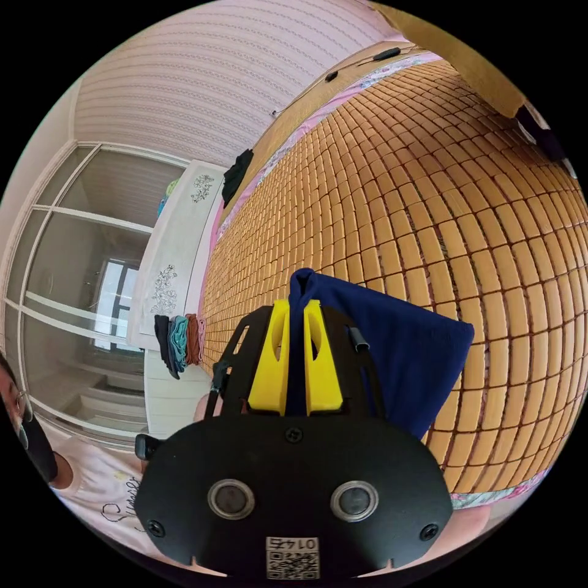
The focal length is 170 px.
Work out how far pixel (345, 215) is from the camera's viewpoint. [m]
0.211 metres

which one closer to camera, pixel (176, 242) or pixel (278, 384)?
pixel (278, 384)

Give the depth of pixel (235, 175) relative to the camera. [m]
0.997 metres

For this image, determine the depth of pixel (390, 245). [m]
0.151 metres

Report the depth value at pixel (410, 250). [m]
0.133 metres

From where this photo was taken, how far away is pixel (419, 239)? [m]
0.127 metres

